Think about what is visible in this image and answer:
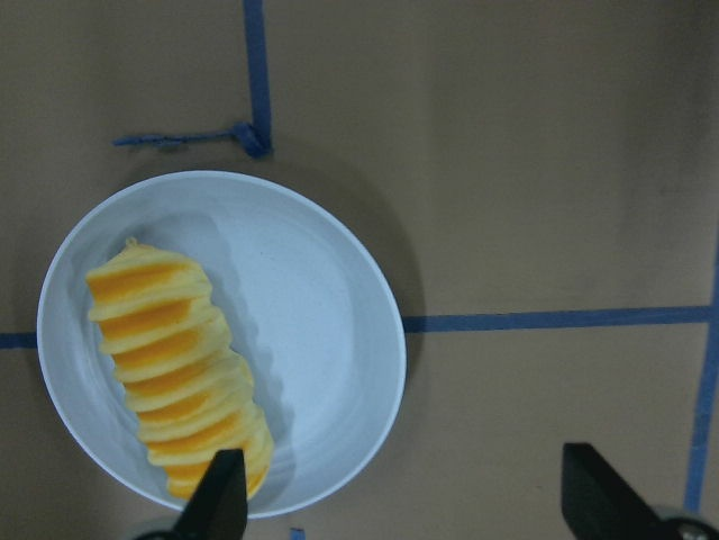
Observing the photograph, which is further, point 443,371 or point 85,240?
point 443,371

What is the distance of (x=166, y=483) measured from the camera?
1.015 feet

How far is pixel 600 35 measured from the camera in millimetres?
253

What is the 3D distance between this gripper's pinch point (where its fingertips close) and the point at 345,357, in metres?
0.144

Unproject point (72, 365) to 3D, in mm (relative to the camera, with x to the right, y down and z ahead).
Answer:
(-164, 54, 296)

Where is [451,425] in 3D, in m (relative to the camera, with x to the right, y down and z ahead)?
(0.053, 0.093, 0.313)

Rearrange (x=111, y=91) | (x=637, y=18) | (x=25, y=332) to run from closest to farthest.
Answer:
(x=637, y=18)
(x=111, y=91)
(x=25, y=332)

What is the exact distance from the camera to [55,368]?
0.949ft

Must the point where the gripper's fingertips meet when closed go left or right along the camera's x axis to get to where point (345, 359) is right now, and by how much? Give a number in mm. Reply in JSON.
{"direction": "left", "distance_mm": 21}

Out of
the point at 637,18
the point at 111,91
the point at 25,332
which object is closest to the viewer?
the point at 637,18

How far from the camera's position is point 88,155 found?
282 mm

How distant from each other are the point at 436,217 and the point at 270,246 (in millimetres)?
92

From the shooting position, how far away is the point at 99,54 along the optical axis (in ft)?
0.878

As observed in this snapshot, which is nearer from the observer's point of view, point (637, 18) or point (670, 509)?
point (637, 18)

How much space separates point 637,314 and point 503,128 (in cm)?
12.8

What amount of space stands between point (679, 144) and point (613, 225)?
5.0 cm

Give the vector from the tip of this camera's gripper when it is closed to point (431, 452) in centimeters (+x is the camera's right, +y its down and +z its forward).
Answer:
(3.1, 5.4, 15.9)

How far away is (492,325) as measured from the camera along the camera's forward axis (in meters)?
0.295

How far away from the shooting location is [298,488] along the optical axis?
12.10 inches

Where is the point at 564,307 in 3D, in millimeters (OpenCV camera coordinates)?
(112, 21, 290)

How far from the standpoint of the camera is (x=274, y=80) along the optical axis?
0.874 ft

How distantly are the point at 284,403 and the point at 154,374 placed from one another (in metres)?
0.083

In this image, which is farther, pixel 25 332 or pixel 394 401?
pixel 25 332

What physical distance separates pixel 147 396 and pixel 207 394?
29mm

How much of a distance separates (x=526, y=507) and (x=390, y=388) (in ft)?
0.421

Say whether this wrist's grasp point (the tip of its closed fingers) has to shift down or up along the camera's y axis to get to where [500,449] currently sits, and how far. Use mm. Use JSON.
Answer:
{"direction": "down", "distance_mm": 51}

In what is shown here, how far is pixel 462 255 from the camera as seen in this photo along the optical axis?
0.937ft
